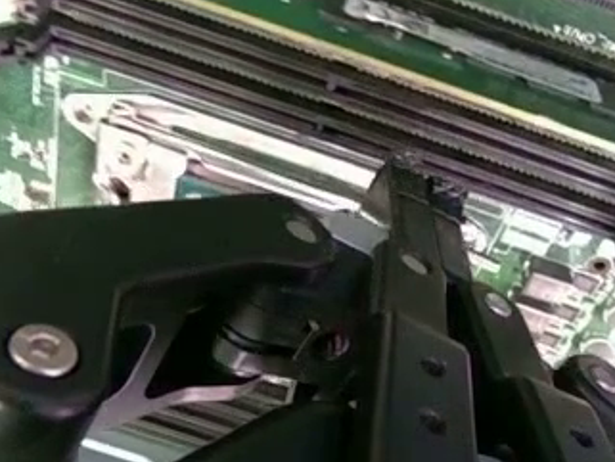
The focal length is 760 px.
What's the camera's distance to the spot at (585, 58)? about 14.3 cm
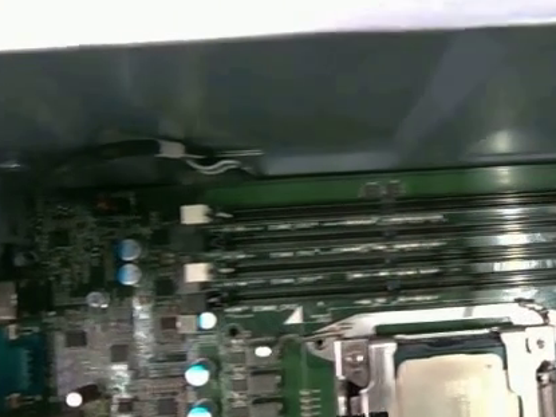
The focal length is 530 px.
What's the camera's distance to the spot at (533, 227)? about 19.4 cm
